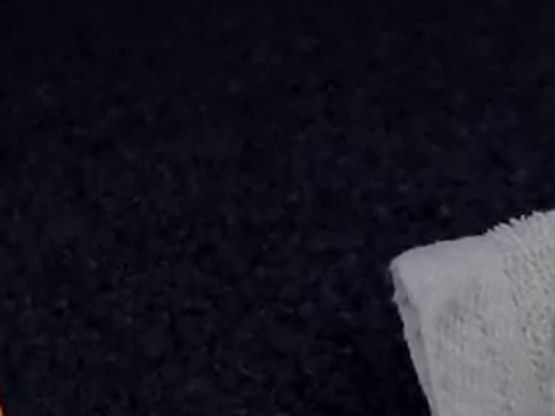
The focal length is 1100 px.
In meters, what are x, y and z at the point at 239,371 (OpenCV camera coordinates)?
(-0.008, 0.033, 0.219)

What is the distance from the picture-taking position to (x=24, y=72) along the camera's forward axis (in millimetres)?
257

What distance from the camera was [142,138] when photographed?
0.24 meters

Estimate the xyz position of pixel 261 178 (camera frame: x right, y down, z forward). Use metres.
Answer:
(-0.003, -0.006, 0.236)

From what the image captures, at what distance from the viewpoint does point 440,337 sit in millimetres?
184

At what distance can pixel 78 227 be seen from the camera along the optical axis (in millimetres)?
237

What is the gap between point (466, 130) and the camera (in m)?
0.23

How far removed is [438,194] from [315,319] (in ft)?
0.12

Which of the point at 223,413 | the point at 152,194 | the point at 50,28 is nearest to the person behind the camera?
the point at 223,413

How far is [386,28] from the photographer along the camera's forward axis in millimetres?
249

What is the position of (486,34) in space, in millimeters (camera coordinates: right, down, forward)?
(47, -40, 245)

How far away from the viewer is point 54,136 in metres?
0.25

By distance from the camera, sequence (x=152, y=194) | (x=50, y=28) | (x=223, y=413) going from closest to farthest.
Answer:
(x=223, y=413)
(x=152, y=194)
(x=50, y=28)

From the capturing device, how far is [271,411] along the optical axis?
21.4 cm

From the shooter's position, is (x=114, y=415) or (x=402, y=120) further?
(x=402, y=120)

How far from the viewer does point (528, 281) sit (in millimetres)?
184

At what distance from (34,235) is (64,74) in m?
0.04

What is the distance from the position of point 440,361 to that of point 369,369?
0.112 feet

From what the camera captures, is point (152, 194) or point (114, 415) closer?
point (114, 415)

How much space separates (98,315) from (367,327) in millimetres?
57

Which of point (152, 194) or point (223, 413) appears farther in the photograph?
point (152, 194)

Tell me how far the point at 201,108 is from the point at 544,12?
3.22 inches
